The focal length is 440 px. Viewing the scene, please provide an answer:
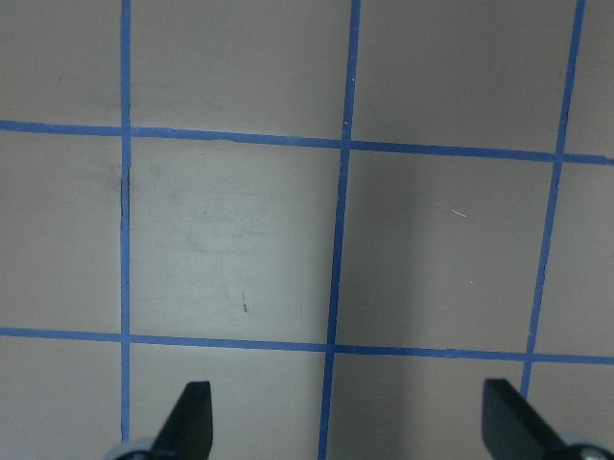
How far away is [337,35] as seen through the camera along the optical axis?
18.69 inches

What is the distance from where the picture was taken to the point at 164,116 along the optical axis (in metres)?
0.483

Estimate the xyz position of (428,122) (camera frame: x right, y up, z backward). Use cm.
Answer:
(13.0, 11.9, -49.1)

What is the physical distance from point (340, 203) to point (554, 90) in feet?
0.877

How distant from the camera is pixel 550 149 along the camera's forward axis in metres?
0.498

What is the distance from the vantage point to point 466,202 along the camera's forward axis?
505mm

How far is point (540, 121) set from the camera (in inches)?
19.41

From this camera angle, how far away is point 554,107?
0.491 meters

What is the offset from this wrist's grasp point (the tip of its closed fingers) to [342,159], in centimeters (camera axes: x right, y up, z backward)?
(2.4, 13.6, -33.5)

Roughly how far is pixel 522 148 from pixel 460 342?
9.33 inches

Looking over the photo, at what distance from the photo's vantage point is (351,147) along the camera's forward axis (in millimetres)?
493

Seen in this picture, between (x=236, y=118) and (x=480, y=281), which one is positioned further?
(x=480, y=281)

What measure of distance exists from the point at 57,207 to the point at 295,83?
29.9 cm

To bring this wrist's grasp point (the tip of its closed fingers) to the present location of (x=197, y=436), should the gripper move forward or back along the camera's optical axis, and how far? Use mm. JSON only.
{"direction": "back", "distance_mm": 32}

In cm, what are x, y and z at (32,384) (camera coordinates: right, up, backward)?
(-33.3, -18.6, -52.7)

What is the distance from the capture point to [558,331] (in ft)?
1.743

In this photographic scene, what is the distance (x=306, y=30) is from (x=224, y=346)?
1.210 ft

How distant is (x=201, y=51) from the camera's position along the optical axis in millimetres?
474

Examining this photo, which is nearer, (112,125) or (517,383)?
(112,125)

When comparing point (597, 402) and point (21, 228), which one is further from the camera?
point (597, 402)

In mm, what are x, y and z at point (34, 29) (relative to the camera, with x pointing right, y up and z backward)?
(-293, 212, -466)

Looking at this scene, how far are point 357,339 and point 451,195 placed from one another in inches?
7.88

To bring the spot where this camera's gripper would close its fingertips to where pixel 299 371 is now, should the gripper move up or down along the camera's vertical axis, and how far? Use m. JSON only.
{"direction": "down", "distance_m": 0.112}

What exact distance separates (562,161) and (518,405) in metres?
0.456

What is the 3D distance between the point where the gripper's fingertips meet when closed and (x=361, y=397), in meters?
0.408
